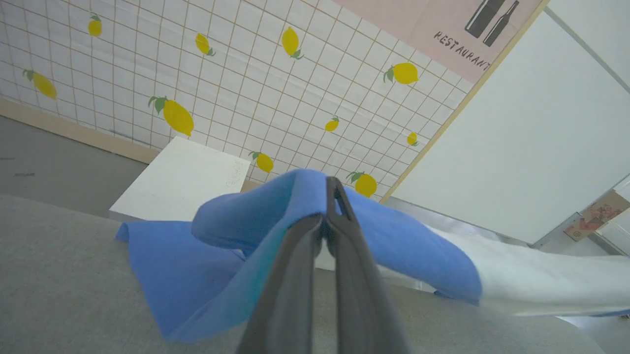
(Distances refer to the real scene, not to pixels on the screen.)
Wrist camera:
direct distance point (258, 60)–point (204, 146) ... 11.9 inches
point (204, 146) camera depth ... 27.9 inches
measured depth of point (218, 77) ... 23.3 inches
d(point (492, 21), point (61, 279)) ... 32.5 inches
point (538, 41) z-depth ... 28.8 inches
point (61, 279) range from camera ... 7.1 inches
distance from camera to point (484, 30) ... 21.4 inches
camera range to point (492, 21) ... 21.0 inches
